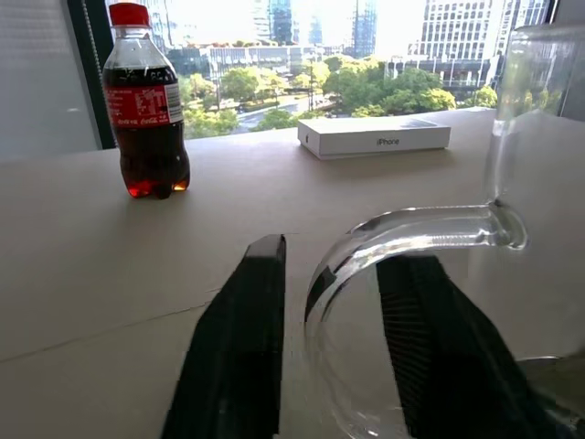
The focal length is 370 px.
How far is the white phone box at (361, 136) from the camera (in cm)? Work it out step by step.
Real size: about 18.3 cm
Edges: (298, 139), (450, 134)
Size in pixels = sqrt((450 - 298)^2 + (139 - 134)^2) = 152 px
Distance from the camera = focal length * real size / size in pixels = 370 * 18.3 / 152 = 44.5 cm
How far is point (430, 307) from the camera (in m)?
0.066
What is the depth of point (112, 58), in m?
0.275
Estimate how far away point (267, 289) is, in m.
0.070
